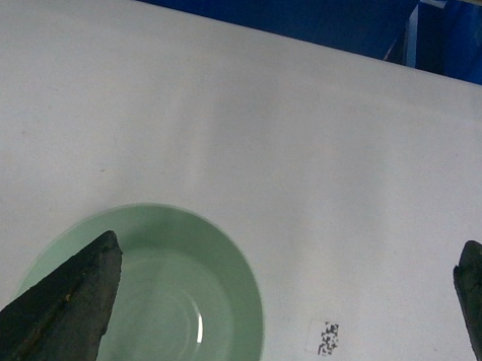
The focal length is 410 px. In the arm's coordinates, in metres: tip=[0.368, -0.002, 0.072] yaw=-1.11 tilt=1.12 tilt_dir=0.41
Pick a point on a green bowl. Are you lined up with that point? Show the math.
Green bowl: pixel (164, 300)
Where the gripper would land if lowered vertically: (241, 341)
Offset right in the image: about -0.044 m
Offset up in the image: about 0.024 m
Image right, in the arm's axes = (cos(yaw), sin(yaw)) = (cos(-1.11), sin(-1.11)) = (0.445, -0.896)
Image up, in the arm's axes = (-sin(yaw), cos(yaw)) = (0.896, 0.445)
Move = offset right * image right + offset up * image up = -0.044 * (0.445, -0.896) + 0.024 * (0.896, 0.445) = (0.002, 0.050) m
New position = tip + move = (0.368, -0.002) + (0.002, 0.050) = (0.370, 0.048) m
Distance to move = sqrt(0.002^2 + 0.050^2) = 0.050 m
Lined up (within 0.02 m)? 0.050 >= 0.02, so no
